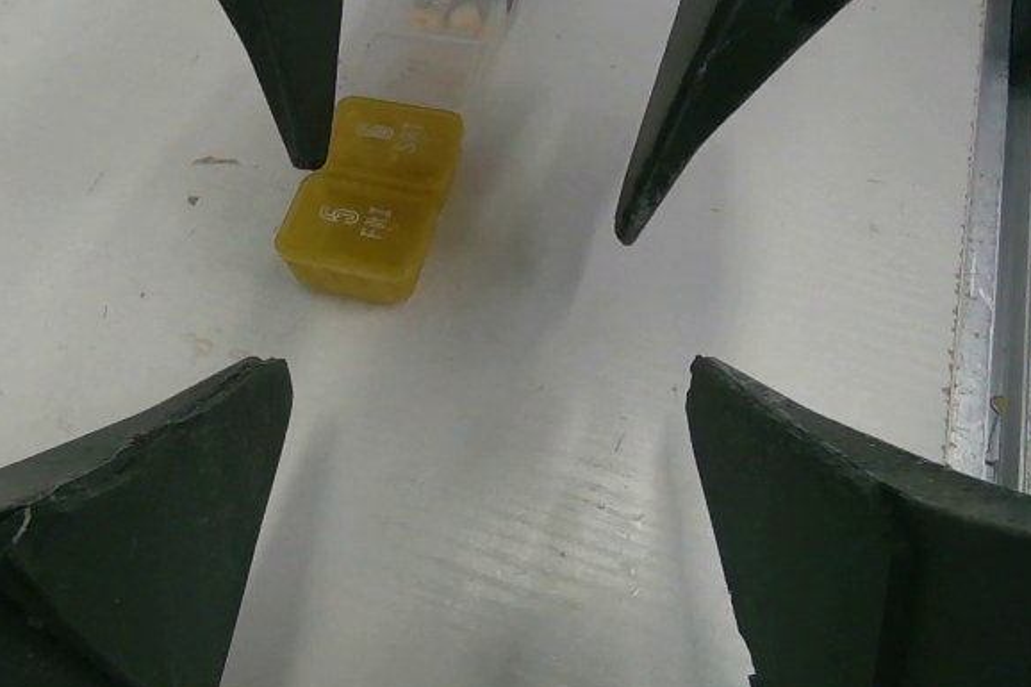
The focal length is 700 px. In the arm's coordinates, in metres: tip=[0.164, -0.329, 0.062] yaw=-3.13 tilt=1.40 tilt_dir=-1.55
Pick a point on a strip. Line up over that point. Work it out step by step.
Strip: at (370, 204)
Spot straight below the gripper: (492, 437)
Error right in the picture ≈ -0.033 m
Error up in the picture ≈ 0.058 m
Picture right, in the arm's axes = (cos(yaw), sin(yaw)) = (cos(-3.13), sin(-3.13)) = (-1.000, -0.012)
Picture up, in the arm's axes = (-sin(yaw), cos(yaw)) = (0.012, -1.000)
Move = error right × picture right + error up × picture up = -0.033 × (-1.000, -0.012) + 0.058 × (0.012, -1.000) = (0.034, -0.058) m
Target = tip + move = (0.164, -0.329) + (0.034, -0.058) = (0.198, -0.387) m
Length of the move = √(0.034² + (-0.058)²) = 0.067 m
Lined up already (within 0.02 m)? 0.067 ≥ 0.02, so no
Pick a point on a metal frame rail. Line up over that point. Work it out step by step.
Metal frame rail: at (1001, 213)
Spot straight below the gripper: (492, 437)
Error right in the picture ≈ 0.153 m
Error up in the picture ≈ 0.067 m
Picture right, in the arm's axes = (cos(yaw), sin(yaw)) = (cos(-3.13), sin(-3.13)) = (-1.000, -0.012)
Picture up, in the arm's axes = (-sin(yaw), cos(yaw)) = (0.012, -1.000)
Move = error right × picture right + error up × picture up = 0.153 × (-1.000, -0.012) + 0.067 × (0.012, -1.000) = (-0.152, -0.069) m
Target = tip + move = (0.164, -0.329) + (-0.152, -0.069) = (0.012, -0.398) m
Length of the move = √((-0.152)² + (-0.069)²) = 0.167 m
Lined up already (within 0.02 m)? 0.167 ≥ 0.02, so no
